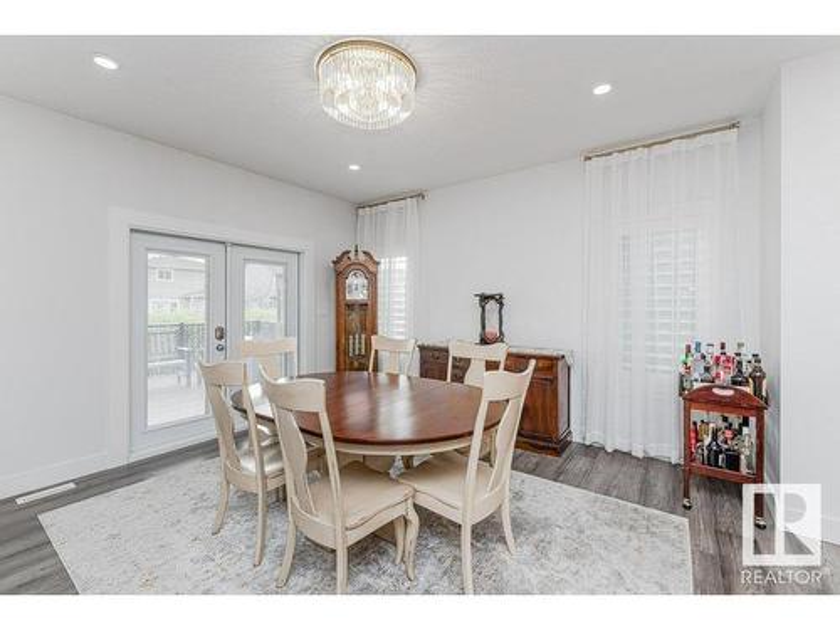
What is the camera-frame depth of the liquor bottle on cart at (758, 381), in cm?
241.0
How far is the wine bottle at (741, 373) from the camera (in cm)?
252.0
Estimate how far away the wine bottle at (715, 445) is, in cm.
256.8
